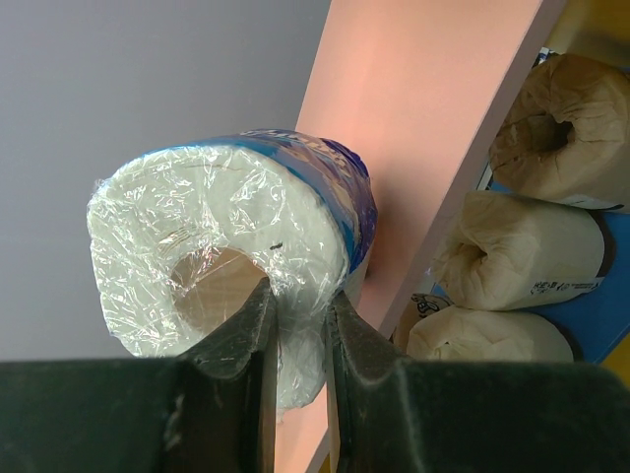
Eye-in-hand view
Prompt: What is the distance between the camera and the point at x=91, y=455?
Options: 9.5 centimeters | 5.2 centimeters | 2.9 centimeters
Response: 2.9 centimeters

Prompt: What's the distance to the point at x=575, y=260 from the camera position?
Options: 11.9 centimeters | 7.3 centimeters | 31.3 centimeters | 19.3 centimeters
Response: 31.3 centimeters

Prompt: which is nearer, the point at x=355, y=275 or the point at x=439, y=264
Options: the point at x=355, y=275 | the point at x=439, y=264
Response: the point at x=355, y=275

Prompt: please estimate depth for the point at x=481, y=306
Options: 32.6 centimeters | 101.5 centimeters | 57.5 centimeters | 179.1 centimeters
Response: 32.6 centimeters

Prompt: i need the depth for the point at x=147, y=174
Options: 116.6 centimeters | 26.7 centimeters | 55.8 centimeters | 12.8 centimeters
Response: 12.8 centimeters

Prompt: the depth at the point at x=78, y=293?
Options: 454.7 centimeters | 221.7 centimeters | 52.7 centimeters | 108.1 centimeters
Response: 52.7 centimeters

